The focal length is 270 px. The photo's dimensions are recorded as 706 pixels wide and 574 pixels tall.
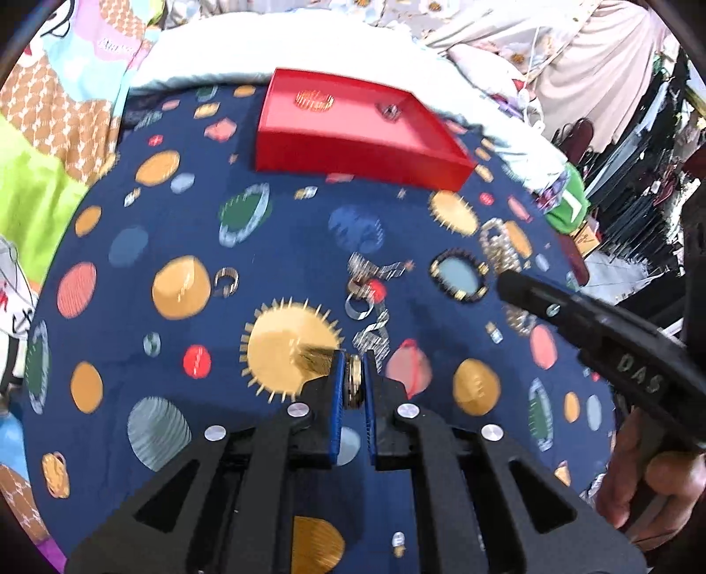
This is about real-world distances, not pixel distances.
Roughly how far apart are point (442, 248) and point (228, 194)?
0.21 metres

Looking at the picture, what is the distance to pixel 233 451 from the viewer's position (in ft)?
0.21

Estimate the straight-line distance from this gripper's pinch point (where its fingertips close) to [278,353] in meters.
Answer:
0.06

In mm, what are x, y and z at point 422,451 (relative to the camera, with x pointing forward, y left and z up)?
(60, -18, -43)

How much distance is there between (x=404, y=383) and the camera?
18.2 cm

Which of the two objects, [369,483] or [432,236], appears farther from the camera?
[432,236]

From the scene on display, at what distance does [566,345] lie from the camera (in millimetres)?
253

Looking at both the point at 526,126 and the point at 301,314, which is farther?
the point at 526,126

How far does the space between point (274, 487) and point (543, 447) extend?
26.5 centimetres

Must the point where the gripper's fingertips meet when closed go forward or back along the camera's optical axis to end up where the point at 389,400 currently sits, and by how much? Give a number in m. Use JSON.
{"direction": "back", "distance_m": 0.045}

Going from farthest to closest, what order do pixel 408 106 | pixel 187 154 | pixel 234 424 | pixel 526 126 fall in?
1. pixel 526 126
2. pixel 408 106
3. pixel 187 154
4. pixel 234 424

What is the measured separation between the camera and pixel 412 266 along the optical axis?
0.777 feet

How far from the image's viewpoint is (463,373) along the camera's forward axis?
0.20 meters

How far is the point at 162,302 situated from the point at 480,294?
269 millimetres

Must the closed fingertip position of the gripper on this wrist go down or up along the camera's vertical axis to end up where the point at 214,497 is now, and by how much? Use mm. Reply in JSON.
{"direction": "down", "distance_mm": 16}

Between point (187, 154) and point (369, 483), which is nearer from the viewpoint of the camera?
point (369, 483)

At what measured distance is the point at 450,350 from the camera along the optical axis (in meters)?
0.21

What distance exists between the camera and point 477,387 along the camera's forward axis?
0.640 ft

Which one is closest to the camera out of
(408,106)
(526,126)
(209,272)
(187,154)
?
(209,272)

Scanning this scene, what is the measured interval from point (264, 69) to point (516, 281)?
1.557 feet

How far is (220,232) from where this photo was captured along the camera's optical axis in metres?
0.20

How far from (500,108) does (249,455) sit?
110.8 centimetres

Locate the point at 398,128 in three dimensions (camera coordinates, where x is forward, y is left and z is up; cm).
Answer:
(37.5, -7.1, 25.1)

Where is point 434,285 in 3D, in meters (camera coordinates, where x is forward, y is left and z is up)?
(0.234, -0.072, 0.002)

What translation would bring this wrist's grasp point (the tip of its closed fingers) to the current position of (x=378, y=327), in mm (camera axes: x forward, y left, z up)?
(68, -19, 5)

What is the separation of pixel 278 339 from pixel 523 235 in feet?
1.15

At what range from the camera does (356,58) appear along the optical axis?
481 mm
